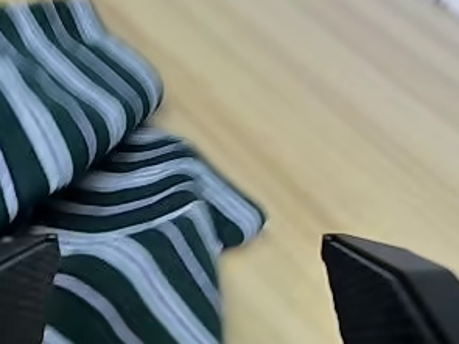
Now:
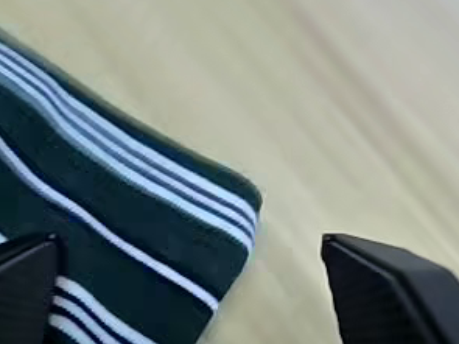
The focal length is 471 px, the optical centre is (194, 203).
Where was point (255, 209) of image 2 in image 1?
moved
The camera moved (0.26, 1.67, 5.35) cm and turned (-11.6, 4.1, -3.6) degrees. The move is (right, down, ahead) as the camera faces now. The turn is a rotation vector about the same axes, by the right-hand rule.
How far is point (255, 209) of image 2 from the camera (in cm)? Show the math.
Same point in image 1: it moved, so can't triangulate
Depth by eye ≈ 13.1 cm
